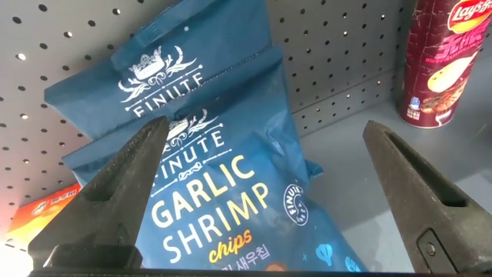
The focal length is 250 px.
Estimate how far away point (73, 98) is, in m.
0.208
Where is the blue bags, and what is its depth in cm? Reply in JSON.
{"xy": [223, 177], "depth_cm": 18.5}
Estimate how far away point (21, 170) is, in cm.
30.0
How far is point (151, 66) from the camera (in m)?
0.204
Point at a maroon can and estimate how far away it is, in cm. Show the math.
Position in the image: (445, 62)
Endpoints: (406, 52), (472, 67)
Apparent span = sqrt((472 - 406)^2 + (67 - 52)^2) = 68 px
Real span: about 7.1 cm
Distance from the camera = focal length * real span / apparent span = 250 * 7.1 / 68 = 26.1 cm
